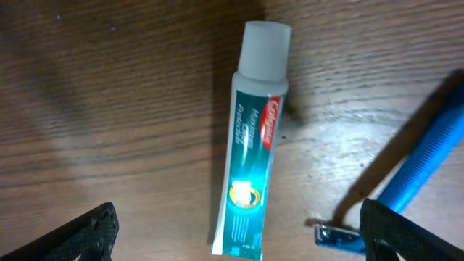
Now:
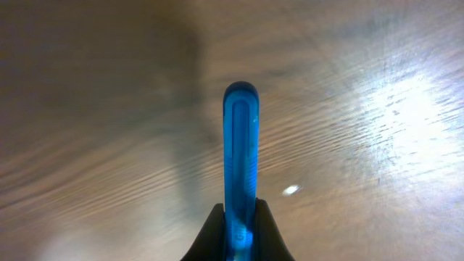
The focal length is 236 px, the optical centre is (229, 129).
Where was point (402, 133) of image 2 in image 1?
out of view
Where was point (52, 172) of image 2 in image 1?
[162, 154]
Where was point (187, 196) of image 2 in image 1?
[289, 202]
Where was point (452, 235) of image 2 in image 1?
out of view
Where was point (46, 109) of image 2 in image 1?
[205, 91]
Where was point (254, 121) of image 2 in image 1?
moved
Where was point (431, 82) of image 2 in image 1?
out of view
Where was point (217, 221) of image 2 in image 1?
on the gripper
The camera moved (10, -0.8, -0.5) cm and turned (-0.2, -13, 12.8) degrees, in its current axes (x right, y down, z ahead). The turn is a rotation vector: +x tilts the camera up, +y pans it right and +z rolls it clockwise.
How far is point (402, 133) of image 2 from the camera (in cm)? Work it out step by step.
Match in image 1: out of view, so can't triangulate
Depth by eye ~ 10.3 cm
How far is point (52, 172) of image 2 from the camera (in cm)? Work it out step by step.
Match in image 1: (162, 154)
Lens distortion: small
Without the rotation = (162, 154) rotated by (0.2, 13, -12.8) degrees = (224, 160)
Parallax in x = 224 - 52 = 172 px
Pixels from centre = 224 - 229 = -5 px
Depth = (focal length * move right - pixels from centre * move ahead) / parallax = (236 * 10 - (-5) * (-0.5)) / 172 = (2360 - 2.5) / 172 = 2357.5 / 172 = 13.7 cm
